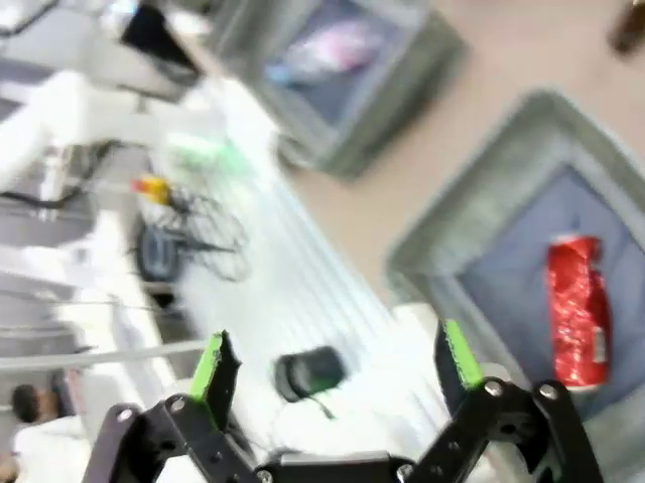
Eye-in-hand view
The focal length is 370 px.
Prompt: Estimate the distance between the camera and the red can at pixel (x=575, y=312).
Response: 25 cm

Prompt: Let me know the depth of pixel (x=98, y=356).
Response: 67 cm

Prompt: Give me the range from the camera to pixel (x=568, y=157).
Response: 28 cm

Prompt: Give me the range from the camera to pixel (x=90, y=211).
Response: 340 cm

Prompt: From this vantage point, how far off is pixel (x=26, y=318)?
Response: 236 cm

